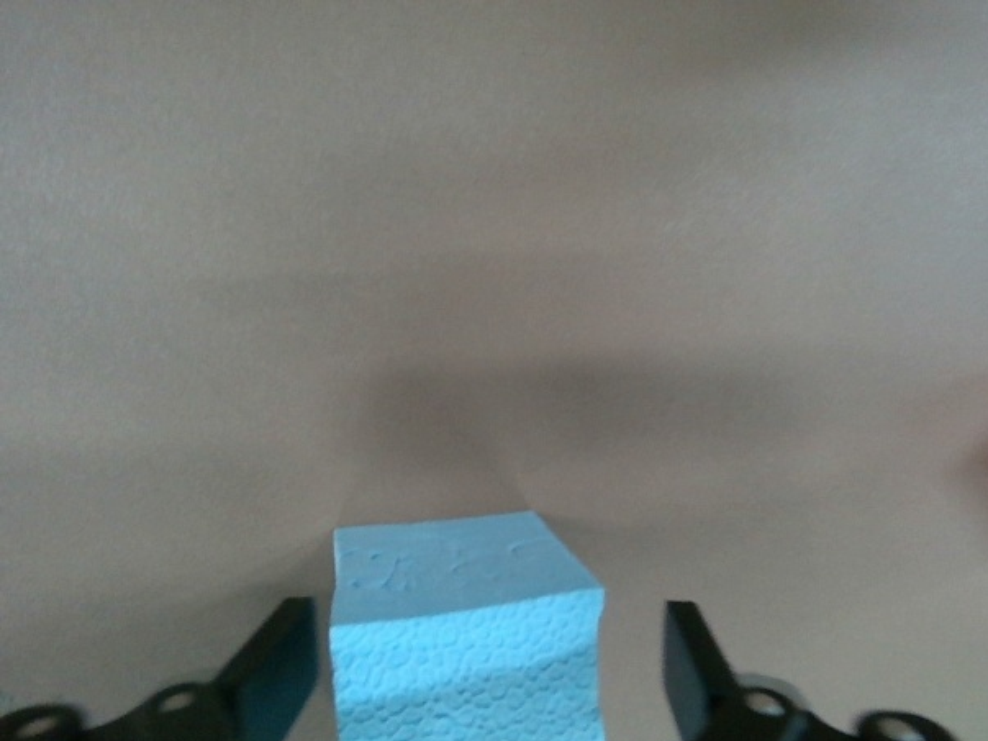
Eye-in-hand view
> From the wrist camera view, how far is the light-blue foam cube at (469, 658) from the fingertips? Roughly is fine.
37 millimetres
